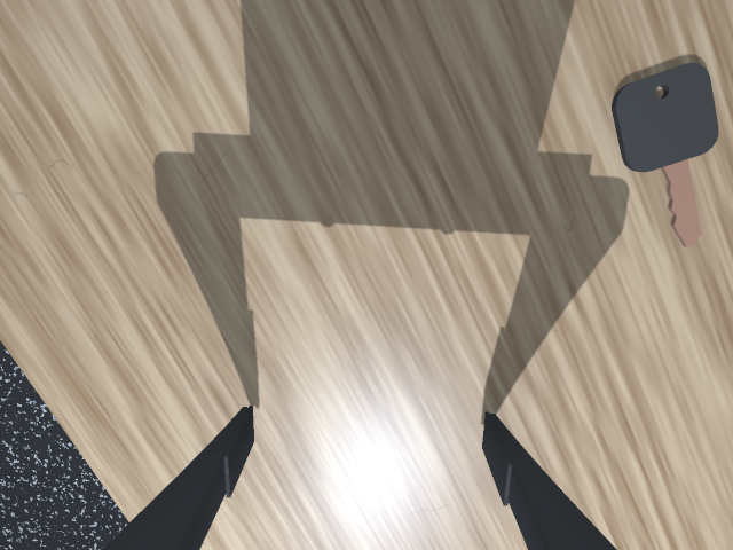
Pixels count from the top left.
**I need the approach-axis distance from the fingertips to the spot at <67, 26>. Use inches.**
0.5 inches

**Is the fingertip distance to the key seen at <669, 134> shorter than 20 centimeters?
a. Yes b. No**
a

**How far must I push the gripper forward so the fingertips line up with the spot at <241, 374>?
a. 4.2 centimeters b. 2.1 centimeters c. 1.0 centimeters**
c

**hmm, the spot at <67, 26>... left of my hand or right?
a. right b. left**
b

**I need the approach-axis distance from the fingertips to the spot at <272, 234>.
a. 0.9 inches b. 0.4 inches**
b

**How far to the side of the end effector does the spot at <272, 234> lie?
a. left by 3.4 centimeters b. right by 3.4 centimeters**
a

